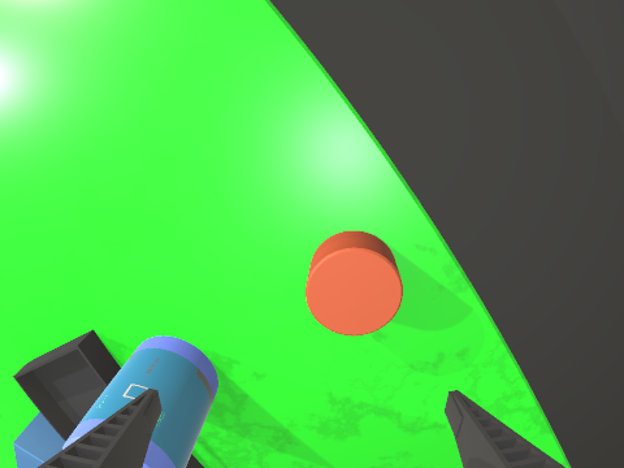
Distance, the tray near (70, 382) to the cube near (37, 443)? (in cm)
About 7.0 centimetres.
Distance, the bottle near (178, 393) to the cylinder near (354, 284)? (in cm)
About 11.2 centimetres.
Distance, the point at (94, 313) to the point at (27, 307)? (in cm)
About 6.3 centimetres.
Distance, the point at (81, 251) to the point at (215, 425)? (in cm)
About 15.0 centimetres.
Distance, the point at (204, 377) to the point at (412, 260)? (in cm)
About 13.9 centimetres.
